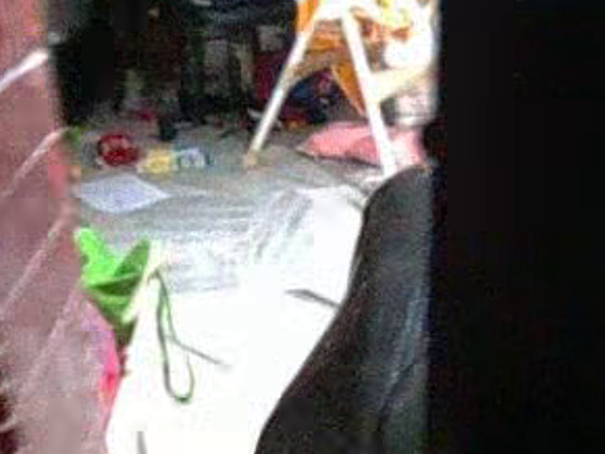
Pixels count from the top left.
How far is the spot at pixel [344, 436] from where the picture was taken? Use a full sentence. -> The camera is separated from the spot at pixel [344, 436] by 0.068 m.
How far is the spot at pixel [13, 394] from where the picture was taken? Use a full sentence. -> The camera is separated from the spot at pixel [13, 394] by 0.457 m.
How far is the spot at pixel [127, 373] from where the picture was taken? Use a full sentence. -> The camera is separated from the spot at pixel [127, 373] by 0.988 m.
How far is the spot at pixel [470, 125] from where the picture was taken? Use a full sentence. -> The camera is separated from the spot at pixel [470, 125] by 0.055 m.
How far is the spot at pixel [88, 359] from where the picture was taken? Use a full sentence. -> The camera is separated from the spot at pixel [88, 359] by 0.611 m.
